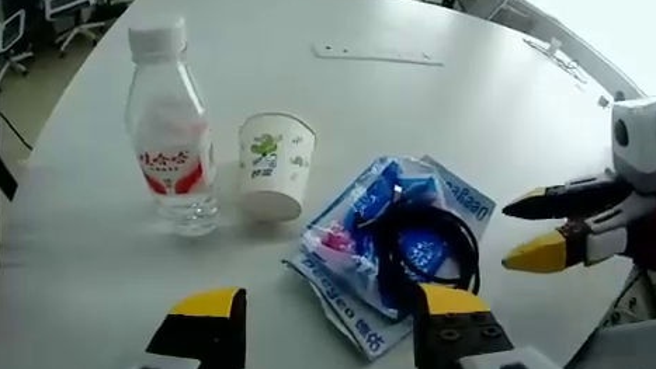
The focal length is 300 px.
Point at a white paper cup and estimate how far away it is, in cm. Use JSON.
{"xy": [276, 141], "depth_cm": 24.0}
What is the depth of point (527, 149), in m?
0.428
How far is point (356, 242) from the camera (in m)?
0.223
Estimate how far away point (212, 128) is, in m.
0.324
